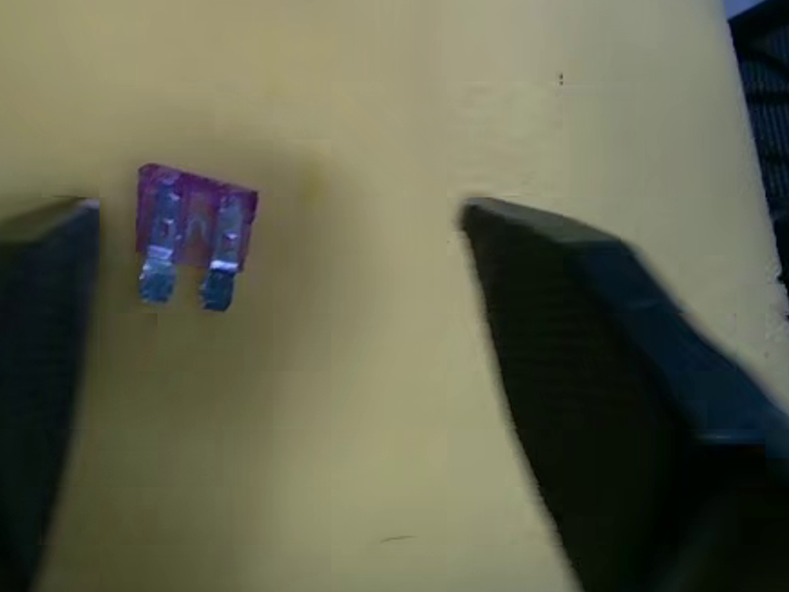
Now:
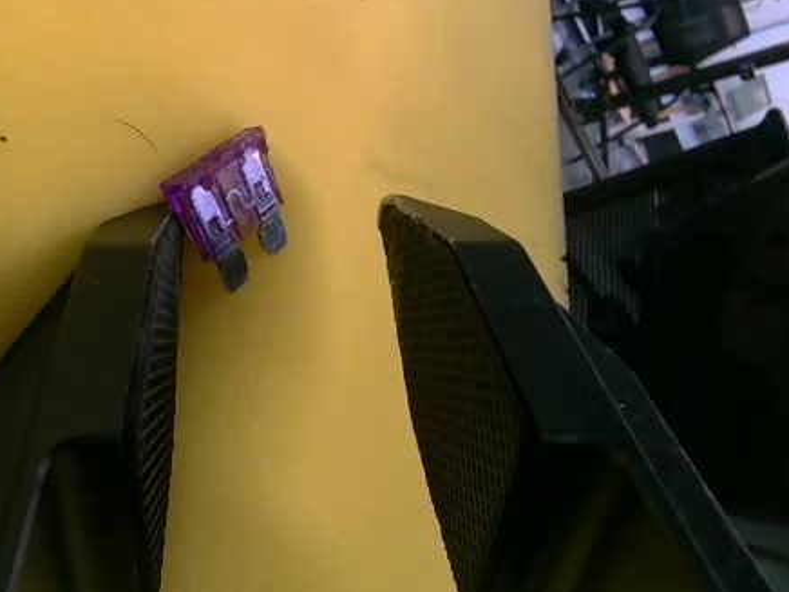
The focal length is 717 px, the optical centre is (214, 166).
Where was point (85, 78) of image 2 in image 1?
[342, 564]
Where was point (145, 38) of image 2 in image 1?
[369, 469]
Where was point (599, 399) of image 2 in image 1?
on the gripper
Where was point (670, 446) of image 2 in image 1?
on the gripper
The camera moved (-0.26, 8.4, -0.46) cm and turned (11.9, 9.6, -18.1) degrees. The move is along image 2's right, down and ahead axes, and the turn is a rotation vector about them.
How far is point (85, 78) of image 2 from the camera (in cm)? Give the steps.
Match in image 1: (342, 564)
Lens distortion: small
Corrected for the turn = (342, 564) rotated by (-11.9, -9.6, 18.1) degrees = (57, 790)
Parallax in y = 790 - 78 = 712 px
Pixels from centre = 790 - 166 = 624 px
Depth = (focal length * move down - pixels from centre * move ahead) / parallax = (717 * 8.4 - 624 * (-0.46)) / 712 = (6022.8 - (-287.04)) / 712 = 6309.84 / 712 = 8.9 cm
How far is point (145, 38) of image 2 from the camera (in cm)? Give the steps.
Match in image 1: (369, 469)
Lens distortion: small
Corrected for the turn = (369, 469) rotated by (-11.9, -9.6, 18.1) degrees = (122, 677)
Parallax in y = 677 - 38 = 639 px
Pixels from centre = 677 - 166 = 511 px
Depth = (focal length * move down - pixels from centre * move ahead) / parallax = (717 * 8.4 - 511 * (-0.46)) / 639 = (6022.8 - (-235.06)) / 639 = 6257.86 / 639 = 9.8 cm
